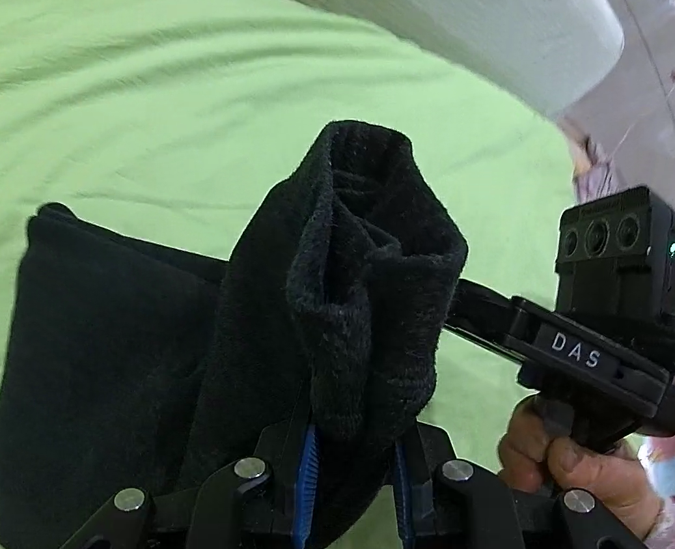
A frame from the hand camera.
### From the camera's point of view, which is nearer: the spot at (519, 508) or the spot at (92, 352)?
That would be the spot at (519, 508).

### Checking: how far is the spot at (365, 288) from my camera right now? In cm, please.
9.0 cm.

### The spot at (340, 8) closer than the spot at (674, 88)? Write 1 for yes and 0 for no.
1

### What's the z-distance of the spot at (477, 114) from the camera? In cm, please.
That's 56.9 cm.

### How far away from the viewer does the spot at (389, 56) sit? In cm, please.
About 47.9 cm.

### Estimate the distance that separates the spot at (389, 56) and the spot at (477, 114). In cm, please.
About 18.0 cm, straight-line.

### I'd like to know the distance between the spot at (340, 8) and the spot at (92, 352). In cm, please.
Roughly 47.4 cm.

